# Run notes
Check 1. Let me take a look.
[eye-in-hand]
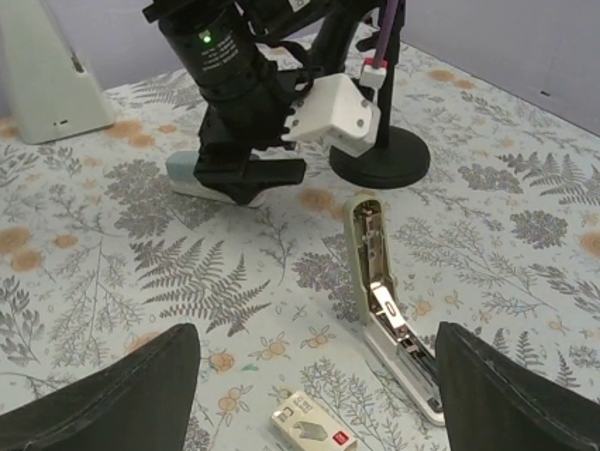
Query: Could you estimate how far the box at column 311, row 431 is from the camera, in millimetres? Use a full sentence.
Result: The box at column 311, row 431 lies at roughly 358 mm from the camera.
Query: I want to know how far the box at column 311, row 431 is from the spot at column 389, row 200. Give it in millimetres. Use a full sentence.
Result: Between the box at column 311, row 431 and the spot at column 389, row 200, the distance is 289 mm.
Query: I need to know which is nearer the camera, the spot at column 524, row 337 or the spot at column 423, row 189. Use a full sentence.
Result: The nearer to the camera, of the spot at column 524, row 337 and the spot at column 423, row 189, is the spot at column 524, row 337.
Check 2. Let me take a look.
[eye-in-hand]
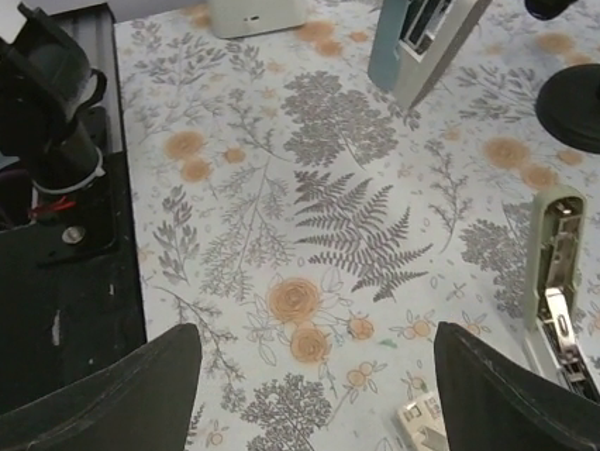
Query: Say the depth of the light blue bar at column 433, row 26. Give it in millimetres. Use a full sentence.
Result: The distance between the lens and the light blue bar at column 433, row 26 is 290 mm.
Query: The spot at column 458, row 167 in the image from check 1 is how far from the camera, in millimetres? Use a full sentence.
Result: The range from the camera to the spot at column 458, row 167 in the image from check 1 is 630 mm.
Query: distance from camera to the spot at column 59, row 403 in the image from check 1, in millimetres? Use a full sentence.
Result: The scene depth at the spot at column 59, row 403 in the image from check 1 is 89 mm.
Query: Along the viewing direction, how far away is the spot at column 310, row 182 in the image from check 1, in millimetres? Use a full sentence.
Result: The z-distance from the camera to the spot at column 310, row 182 in the image from check 1 is 609 mm.
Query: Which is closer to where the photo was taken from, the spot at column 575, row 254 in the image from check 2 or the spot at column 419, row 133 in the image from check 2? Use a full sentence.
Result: Of the spot at column 419, row 133 in the image from check 2 and the spot at column 575, row 254 in the image from check 2, the one nearer the lens is the spot at column 575, row 254 in the image from check 2.
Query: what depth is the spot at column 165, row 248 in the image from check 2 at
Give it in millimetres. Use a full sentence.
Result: The depth of the spot at column 165, row 248 in the image from check 2 is 468 mm.
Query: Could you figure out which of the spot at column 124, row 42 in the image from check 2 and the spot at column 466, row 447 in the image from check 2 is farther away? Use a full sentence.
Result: Between the spot at column 124, row 42 in the image from check 2 and the spot at column 466, row 447 in the image from check 2, the greater distance from the camera belongs to the spot at column 124, row 42 in the image from check 2.
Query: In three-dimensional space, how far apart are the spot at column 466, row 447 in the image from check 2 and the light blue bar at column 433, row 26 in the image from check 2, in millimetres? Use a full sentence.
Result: The 3D distance between the spot at column 466, row 447 in the image from check 2 and the light blue bar at column 433, row 26 in the image from check 2 comes to 234 mm.
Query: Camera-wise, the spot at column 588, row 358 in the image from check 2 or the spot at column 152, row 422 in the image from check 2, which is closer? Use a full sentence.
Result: When the spot at column 588, row 358 in the image from check 2 and the spot at column 152, row 422 in the image from check 2 are compared by distance to the camera, the closer is the spot at column 152, row 422 in the image from check 2.
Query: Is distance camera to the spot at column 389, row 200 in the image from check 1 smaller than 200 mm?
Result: no
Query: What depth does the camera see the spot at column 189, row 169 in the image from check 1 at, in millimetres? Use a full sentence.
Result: The spot at column 189, row 169 in the image from check 1 lies at roughly 574 mm from the camera.
